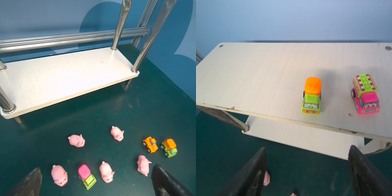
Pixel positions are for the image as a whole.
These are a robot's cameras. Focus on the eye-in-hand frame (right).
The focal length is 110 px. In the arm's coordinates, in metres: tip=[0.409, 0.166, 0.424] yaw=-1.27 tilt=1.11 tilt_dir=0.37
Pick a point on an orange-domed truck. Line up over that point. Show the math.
Orange-domed truck: pixel (311, 96)
Spot straight below the gripper: (319, 171)
Error right in the picture ≈ 0.008 m (as if seen from straight overhead; perspective puts the point's pixel left of the landing spot)
Error up in the picture ≈ 0.075 m
Picture right, in the arm's axes = (cos(yaw), sin(yaw)) = (cos(-1.27), sin(-1.27)) = (0.296, -0.955)
Picture up, in the arm's axes = (-sin(yaw), cos(yaw)) = (0.955, 0.296)
Move = error right · picture right + error up · picture up = 0.008 · (0.296, -0.955) + 0.075 · (0.955, 0.296) = (0.074, 0.015) m
Goal = tip + move = (0.409, 0.166) + (0.074, 0.015) = (0.483, 0.181) m
Length of the move = √(0.074² + 0.015²) = 0.076 m
Lined up before the move (within 0.02 m)? 0.076 ≥ 0.02, so no
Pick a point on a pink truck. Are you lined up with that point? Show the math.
Pink truck: pixel (367, 96)
Spot straight below the gripper: (319, 171)
Error right in the picture ≈ 0.083 m
Error up in the picture ≈ 0.066 m
Picture right, in the arm's axes = (cos(yaw), sin(yaw)) = (cos(-1.27), sin(-1.27)) = (0.296, -0.955)
Picture up, in the arm's axes = (-sin(yaw), cos(yaw)) = (0.955, 0.296)
Move = error right · picture right + error up · picture up = 0.083 · (0.296, -0.955) + 0.066 · (0.955, 0.296) = (0.088, -0.060) m
Goal = tip + move = (0.409, 0.166) + (0.088, -0.060) = (0.497, 0.106) m
Length of the move = √(0.088² + (-0.060)²) = 0.107 m
Lined up (within 0.02 m)? 0.107 ≥ 0.02, so no
